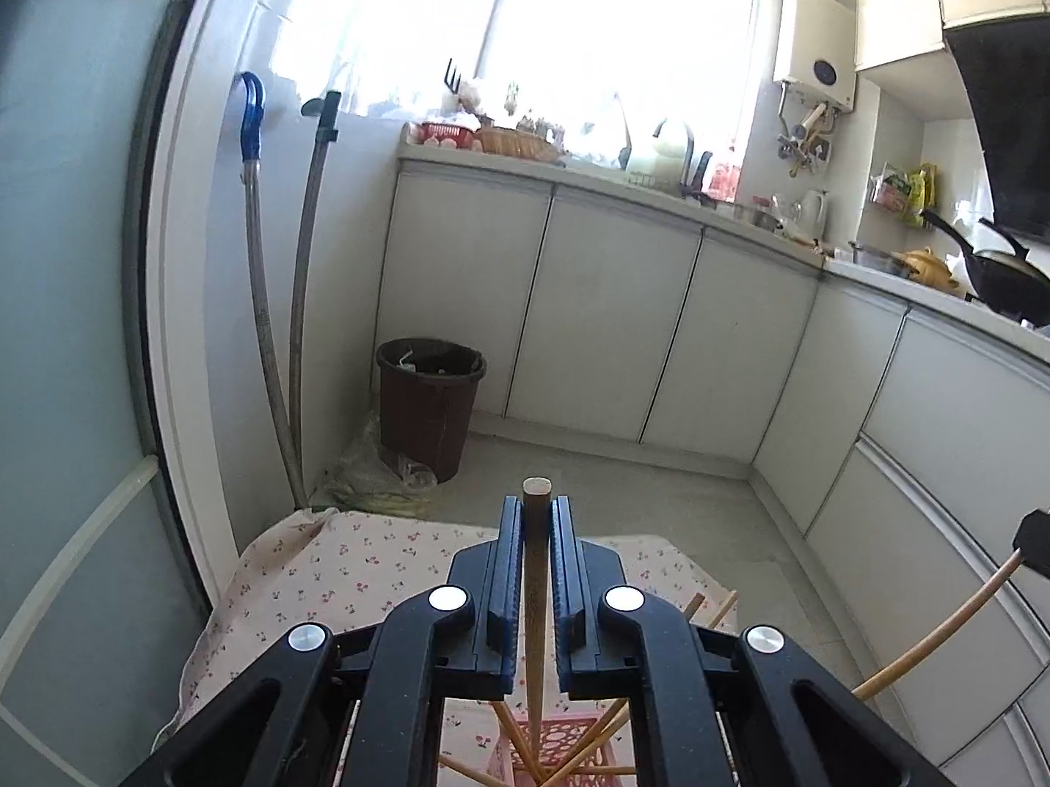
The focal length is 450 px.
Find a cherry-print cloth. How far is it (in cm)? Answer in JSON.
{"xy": [337, 568], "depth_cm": 45.8}
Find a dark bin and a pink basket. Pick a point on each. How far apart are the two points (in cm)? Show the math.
Dark bin: at (427, 406), depth ~ 96.2 cm
Pink basket: at (569, 727), depth ~ 26.5 cm
Difference across the image ~ 34.7 cm
Depth difference = 96.2 - 26.5 = 69.7 cm
Total distance = sqrt(difference across the image**2 + depth difference**2) = sqrt(34.7**2 + 69.7**2) = 77.9 cm
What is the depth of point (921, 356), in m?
0.699
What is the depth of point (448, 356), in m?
1.145
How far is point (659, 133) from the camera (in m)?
1.220
